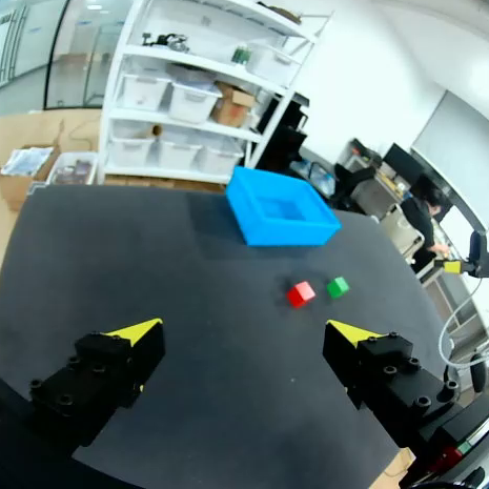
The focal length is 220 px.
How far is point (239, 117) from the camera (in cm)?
132.8
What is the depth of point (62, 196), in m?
0.287
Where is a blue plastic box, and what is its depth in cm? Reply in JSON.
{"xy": [280, 210], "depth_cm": 54.0}
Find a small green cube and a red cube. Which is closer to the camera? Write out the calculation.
Small green cube: pixel (338, 286), depth: about 40.2 cm
Red cube: pixel (301, 293), depth: about 34.5 cm
Compare the depths: 34.5 < 40.2
Closer: red cube
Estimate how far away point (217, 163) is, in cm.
156.8
